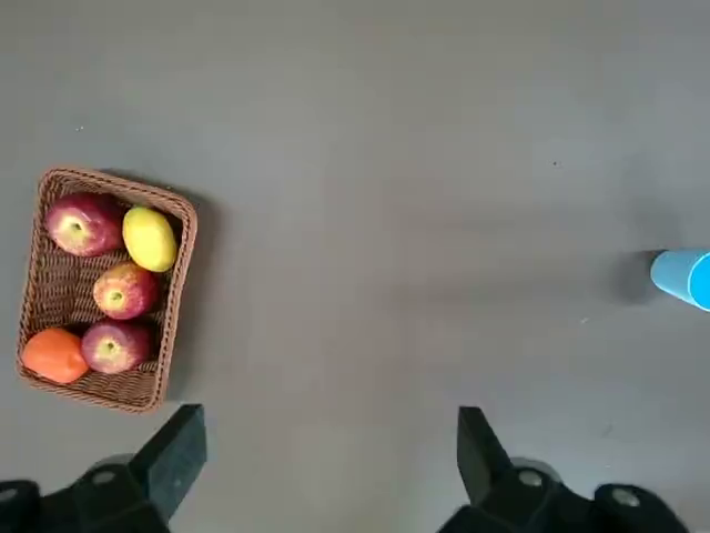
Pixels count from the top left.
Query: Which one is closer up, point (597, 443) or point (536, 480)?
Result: point (536, 480)
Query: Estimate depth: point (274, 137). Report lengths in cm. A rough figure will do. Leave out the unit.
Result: 56
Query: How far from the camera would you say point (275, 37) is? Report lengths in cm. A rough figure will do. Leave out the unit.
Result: 54
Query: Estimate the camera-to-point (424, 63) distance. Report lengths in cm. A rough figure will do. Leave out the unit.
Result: 55
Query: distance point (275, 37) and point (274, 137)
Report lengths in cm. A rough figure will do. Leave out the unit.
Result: 12
